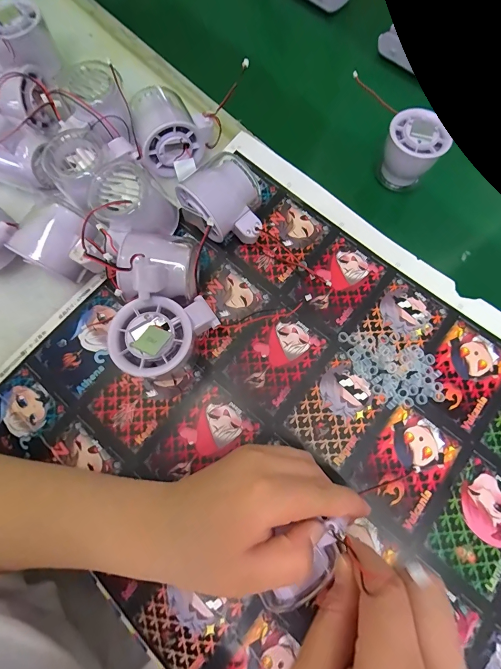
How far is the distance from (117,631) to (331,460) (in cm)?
23.4

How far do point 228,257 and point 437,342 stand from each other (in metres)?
0.205

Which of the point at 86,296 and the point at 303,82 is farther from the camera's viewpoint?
the point at 303,82

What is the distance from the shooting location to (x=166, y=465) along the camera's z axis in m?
0.272

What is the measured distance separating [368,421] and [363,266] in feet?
0.465

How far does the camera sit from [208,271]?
1.031ft

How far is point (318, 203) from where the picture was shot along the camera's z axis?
1.063ft

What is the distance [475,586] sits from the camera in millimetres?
243

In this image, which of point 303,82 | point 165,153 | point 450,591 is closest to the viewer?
point 450,591

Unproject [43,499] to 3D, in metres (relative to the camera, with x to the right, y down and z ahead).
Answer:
(-0.135, 0.107, 0.232)

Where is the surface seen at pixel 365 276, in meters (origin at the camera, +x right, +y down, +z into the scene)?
(0.110, -0.056, 0.307)

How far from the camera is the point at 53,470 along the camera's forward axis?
0.253 metres

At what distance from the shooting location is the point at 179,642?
0.249 metres

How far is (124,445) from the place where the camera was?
0.278m

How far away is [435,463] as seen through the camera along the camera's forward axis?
0.871 feet

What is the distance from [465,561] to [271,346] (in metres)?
0.215

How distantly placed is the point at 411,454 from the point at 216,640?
19.1 centimetres

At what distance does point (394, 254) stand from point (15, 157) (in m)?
0.355

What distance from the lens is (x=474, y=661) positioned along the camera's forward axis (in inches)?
9.18

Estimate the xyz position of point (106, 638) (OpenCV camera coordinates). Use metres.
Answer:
(-0.118, 0.251, 0.297)

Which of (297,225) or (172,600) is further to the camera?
(297,225)

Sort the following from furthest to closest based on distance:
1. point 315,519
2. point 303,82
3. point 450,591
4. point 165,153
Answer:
point 303,82, point 165,153, point 450,591, point 315,519

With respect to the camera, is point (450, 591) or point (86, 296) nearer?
point (450, 591)
